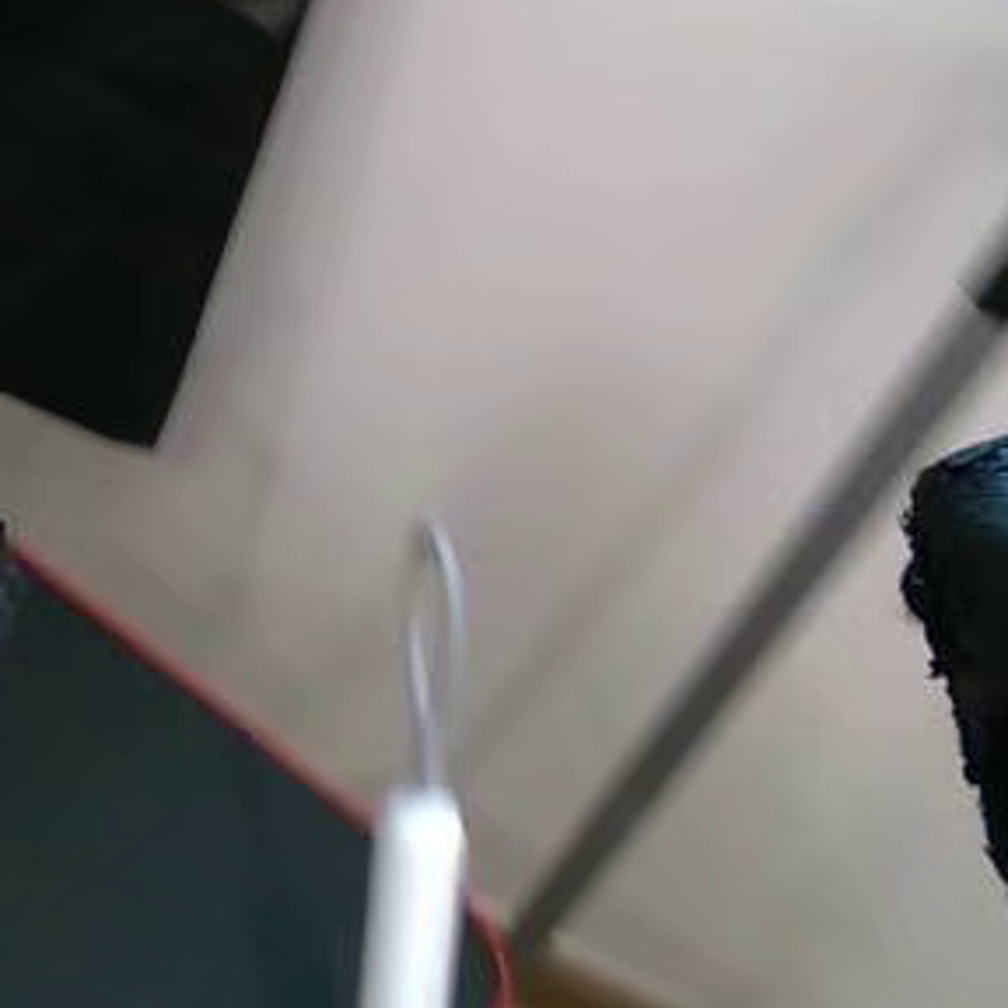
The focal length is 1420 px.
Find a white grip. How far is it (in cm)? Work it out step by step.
Pixel: (397, 985)
Endpoints: (363, 979), (454, 987)
Size in pixels = sqrt((454 - 363)^2 + (987 - 979)^2) = 91 px
Physical size: about 2.6 cm
Distance from the camera = focal length * physical size / size in pixels = 1420 * 2.6 / 91 = 40.6 cm
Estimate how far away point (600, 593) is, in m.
0.818
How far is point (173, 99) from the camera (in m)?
0.651
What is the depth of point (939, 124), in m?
0.591
